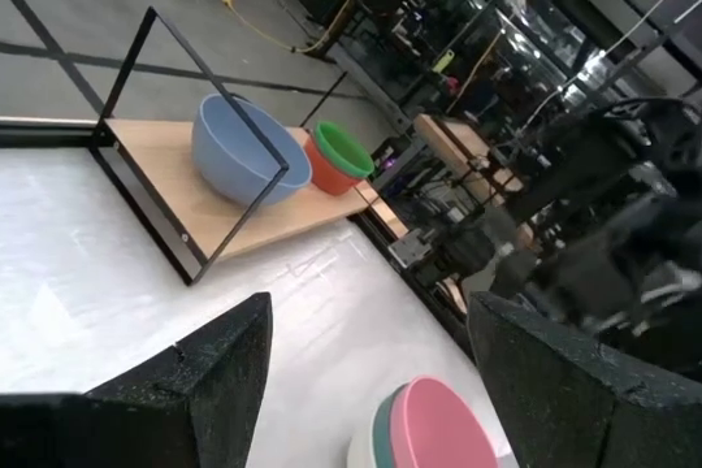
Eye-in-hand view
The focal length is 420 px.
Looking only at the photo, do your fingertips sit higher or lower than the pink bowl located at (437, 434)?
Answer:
Higher.
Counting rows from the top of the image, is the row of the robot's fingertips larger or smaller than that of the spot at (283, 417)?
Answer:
Smaller.
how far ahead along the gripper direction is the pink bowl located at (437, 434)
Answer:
23.9 centimeters.
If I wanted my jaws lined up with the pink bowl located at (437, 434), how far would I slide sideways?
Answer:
9.6 centimeters right.
